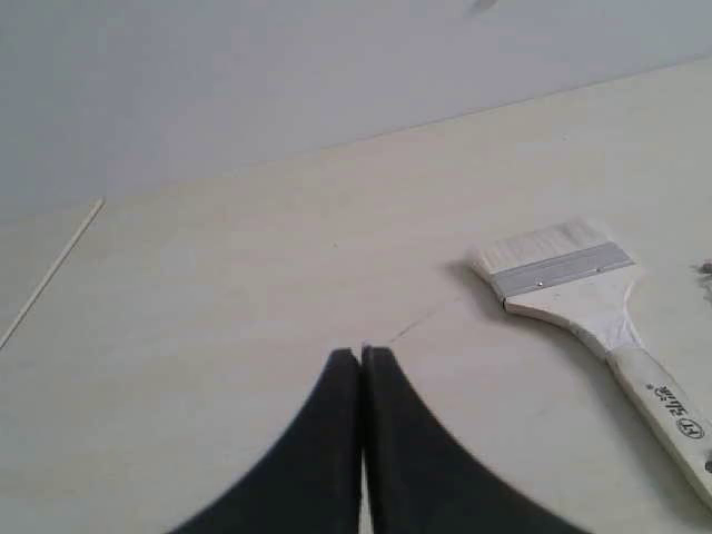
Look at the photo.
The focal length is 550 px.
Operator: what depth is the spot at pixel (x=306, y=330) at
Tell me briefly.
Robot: I'd say 41.3 centimetres.
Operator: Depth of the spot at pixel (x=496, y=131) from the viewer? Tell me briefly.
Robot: Its depth is about 61.8 centimetres.
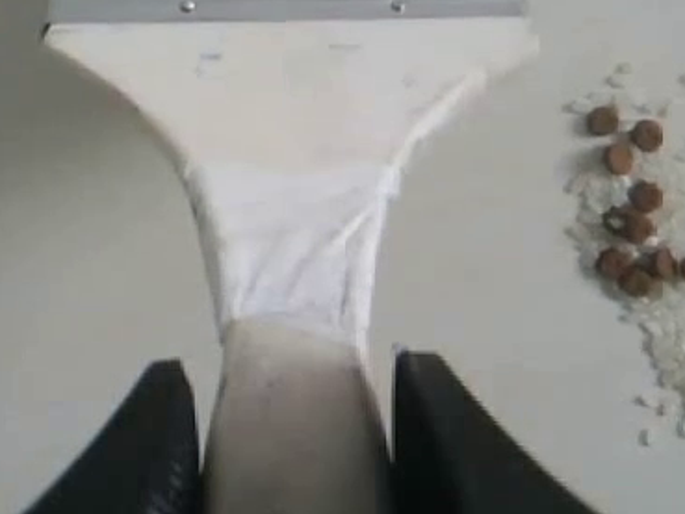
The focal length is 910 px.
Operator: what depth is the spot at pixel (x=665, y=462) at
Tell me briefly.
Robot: I'd say 24.9 centimetres.
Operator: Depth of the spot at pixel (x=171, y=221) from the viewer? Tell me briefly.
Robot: Its depth is about 24.5 centimetres.
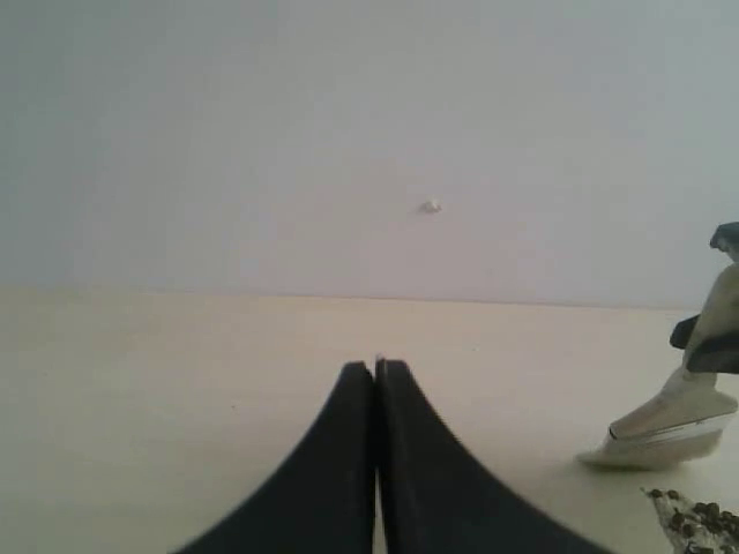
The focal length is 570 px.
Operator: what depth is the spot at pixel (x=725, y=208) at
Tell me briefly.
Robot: I'd say 68.9 centimetres.
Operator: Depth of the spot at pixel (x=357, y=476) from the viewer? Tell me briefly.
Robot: Its depth is about 7.6 centimetres.
